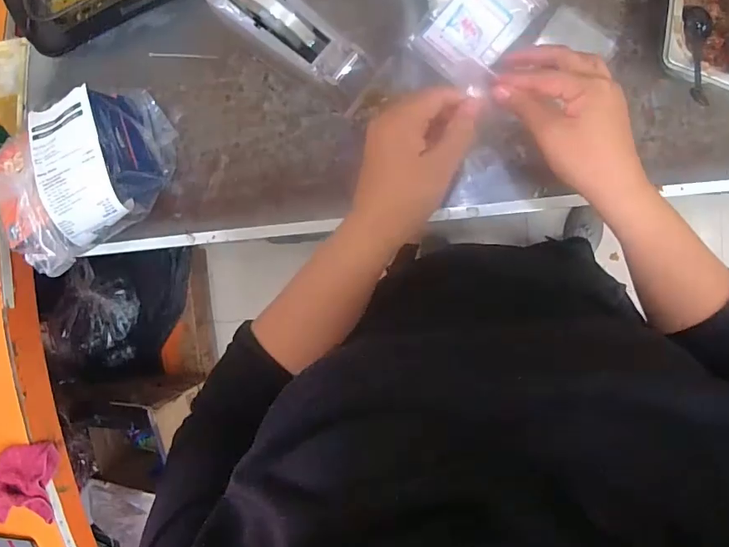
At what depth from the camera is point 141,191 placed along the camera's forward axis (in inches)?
19.97

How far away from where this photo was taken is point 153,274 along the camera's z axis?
1.28 meters

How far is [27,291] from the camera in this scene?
69.0cm

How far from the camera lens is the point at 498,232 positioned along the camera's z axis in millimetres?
1313

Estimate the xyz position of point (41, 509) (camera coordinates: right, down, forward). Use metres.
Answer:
(-0.538, 0.399, 0.661)

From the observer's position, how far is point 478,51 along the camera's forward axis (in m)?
0.47

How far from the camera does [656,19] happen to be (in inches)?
17.71

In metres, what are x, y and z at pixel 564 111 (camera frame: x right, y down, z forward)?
(0.131, -0.106, 0.309)

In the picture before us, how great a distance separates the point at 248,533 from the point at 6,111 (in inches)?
25.49

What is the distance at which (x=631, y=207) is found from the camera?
308mm

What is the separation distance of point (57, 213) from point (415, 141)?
1.150ft

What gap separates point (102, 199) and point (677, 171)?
59.2cm

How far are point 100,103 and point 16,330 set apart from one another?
433 mm

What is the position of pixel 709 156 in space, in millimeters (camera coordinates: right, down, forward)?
(382, -124, 466)

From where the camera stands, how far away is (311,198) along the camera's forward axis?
0.55 m

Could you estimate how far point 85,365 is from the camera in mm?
1207

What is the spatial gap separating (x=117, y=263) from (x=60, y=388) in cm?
37.4

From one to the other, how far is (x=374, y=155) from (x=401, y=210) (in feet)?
0.15
